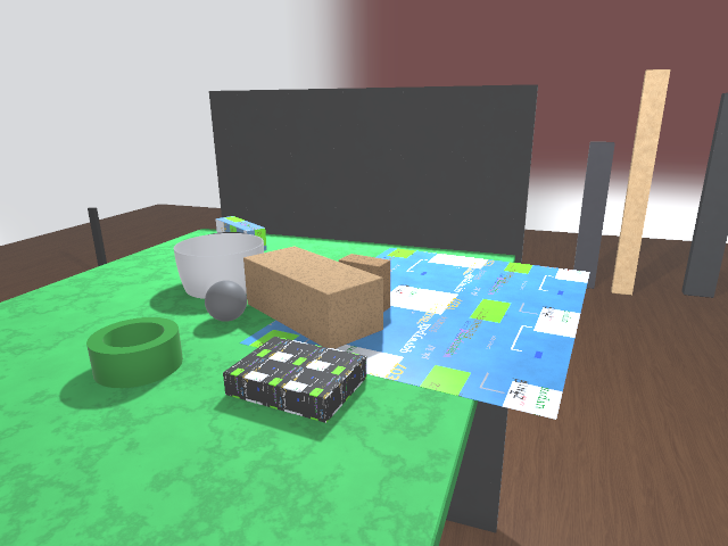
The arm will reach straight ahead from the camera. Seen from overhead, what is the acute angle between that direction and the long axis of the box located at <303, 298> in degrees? 41
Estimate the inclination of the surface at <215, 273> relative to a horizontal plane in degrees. 85
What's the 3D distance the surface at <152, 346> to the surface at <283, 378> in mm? 182
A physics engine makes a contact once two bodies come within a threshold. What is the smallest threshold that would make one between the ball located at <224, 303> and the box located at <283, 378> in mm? 131
